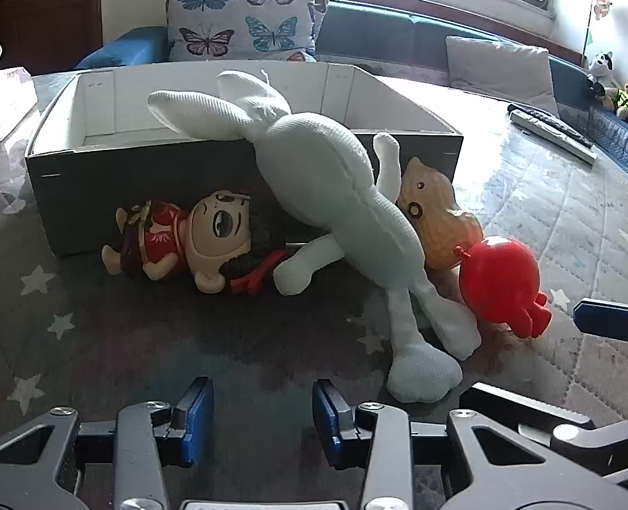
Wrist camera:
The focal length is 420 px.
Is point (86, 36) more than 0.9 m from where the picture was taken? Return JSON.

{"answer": true}

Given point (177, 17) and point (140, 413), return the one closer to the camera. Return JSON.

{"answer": "point (140, 413)"}

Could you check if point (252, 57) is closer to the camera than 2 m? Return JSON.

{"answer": true}

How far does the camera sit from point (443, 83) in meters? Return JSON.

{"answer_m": 1.89}

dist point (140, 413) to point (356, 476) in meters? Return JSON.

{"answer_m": 0.10}

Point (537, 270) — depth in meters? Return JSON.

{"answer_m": 0.22}

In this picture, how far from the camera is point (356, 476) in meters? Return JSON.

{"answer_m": 0.15}

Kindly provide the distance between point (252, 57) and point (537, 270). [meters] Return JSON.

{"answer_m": 1.57}

